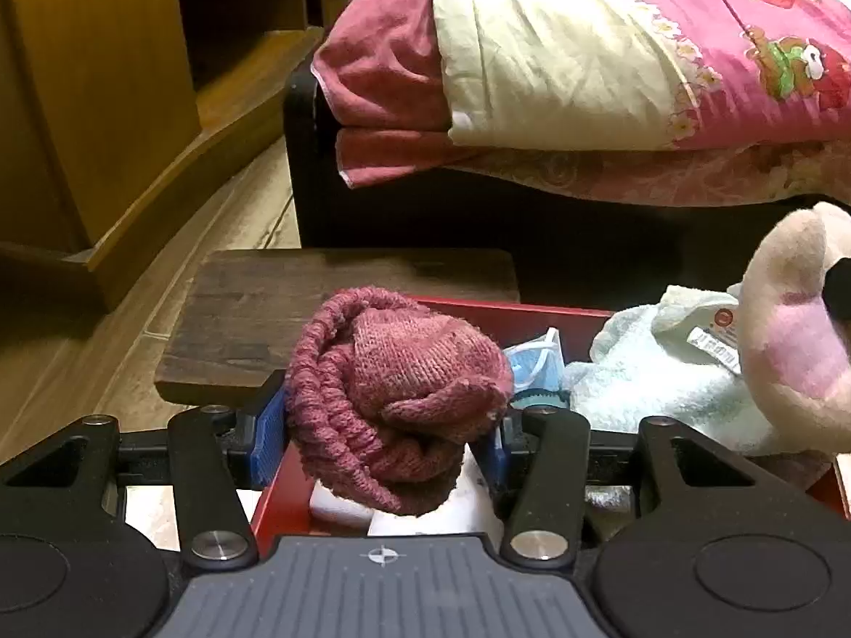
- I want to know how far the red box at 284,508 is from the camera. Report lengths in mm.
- around 228 mm
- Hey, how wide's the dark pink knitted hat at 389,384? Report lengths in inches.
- around 1.8 in
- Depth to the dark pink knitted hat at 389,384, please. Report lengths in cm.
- around 11.4 cm
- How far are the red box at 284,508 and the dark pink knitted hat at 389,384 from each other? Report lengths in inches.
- around 5.9 in
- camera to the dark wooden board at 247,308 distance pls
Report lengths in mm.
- around 414 mm
